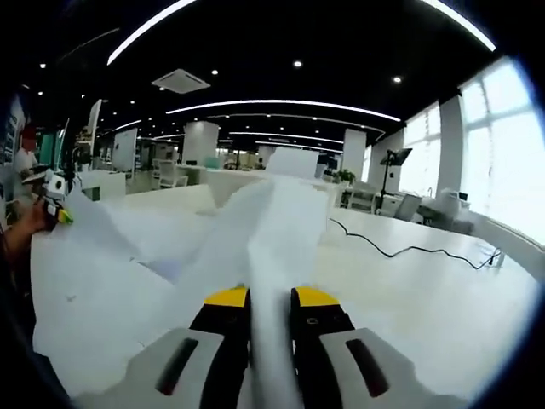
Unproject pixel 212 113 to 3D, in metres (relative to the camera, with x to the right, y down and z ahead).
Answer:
(-1.905, -3.020, 4.996)

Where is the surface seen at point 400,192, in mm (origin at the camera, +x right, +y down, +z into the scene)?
(2927, -332, 3308)

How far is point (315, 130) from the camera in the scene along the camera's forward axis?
521.5 centimetres

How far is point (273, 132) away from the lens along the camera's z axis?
209.27 inches

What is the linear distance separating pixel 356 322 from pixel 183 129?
21.113 feet

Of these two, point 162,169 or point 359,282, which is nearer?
point 359,282

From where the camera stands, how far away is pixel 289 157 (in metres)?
0.81

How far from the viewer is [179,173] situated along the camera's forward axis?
3465mm

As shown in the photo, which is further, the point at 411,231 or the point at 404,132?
the point at 404,132

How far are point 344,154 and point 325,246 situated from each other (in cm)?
543.9

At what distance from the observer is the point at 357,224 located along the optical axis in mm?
690

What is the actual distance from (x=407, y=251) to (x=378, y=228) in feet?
0.78

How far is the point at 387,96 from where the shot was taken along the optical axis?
9.004ft

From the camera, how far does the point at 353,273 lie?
321 millimetres

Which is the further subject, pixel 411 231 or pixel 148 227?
pixel 411 231

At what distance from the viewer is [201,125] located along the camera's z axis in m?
5.23

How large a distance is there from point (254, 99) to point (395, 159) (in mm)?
3403
